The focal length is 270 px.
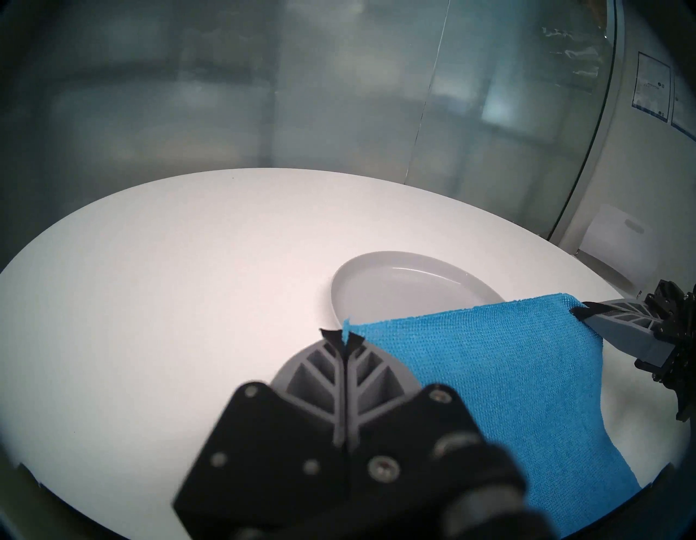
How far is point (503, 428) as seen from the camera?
0.125m

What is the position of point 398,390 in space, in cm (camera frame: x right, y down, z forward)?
(1.7, 4.0, 8.4)

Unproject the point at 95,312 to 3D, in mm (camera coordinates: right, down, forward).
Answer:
(-207, 37, 184)

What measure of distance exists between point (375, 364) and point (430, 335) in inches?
2.58

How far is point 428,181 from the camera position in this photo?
3.149 ft

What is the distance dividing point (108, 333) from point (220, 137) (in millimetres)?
615

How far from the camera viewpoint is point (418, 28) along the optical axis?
63.8cm

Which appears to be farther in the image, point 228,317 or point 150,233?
point 150,233

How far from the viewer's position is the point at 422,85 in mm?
742

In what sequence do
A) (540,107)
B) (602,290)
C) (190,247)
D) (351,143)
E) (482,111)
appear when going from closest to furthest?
(190,247) → (602,290) → (351,143) → (482,111) → (540,107)

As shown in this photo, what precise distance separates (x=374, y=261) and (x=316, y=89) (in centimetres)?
59.0

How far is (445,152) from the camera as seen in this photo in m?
0.913

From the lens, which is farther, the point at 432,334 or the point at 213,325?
the point at 213,325

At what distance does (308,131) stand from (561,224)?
1.725 meters

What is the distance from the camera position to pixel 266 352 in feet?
0.629

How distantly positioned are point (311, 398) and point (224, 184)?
477mm

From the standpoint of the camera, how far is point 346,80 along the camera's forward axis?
665 mm

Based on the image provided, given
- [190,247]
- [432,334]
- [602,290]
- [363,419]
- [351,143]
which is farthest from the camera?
[351,143]

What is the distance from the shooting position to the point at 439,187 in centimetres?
99.6

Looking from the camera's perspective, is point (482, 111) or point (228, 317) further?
point (482, 111)

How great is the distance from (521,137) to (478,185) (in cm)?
28.7

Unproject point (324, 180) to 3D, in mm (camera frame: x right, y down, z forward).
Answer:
(-49, -200, 596)

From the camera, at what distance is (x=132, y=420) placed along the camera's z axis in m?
0.129
